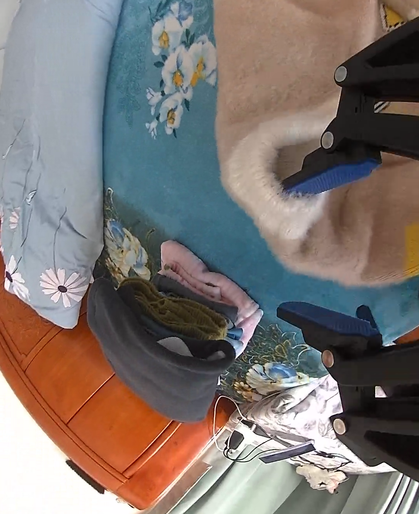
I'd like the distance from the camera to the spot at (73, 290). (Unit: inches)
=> ~25.8 in
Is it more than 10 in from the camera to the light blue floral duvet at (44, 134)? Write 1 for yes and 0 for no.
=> 1
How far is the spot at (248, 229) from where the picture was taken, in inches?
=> ~13.8 in
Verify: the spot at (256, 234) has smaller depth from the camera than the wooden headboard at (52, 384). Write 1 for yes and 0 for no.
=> 1
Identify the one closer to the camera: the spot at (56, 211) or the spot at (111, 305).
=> the spot at (111, 305)
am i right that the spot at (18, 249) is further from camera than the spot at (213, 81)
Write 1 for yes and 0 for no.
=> 1
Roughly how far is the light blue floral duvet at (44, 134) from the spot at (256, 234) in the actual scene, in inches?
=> ~25.1 in
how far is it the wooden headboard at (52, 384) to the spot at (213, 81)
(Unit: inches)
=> ~39.2 in
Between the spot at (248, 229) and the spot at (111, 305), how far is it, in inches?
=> ~8.8 in
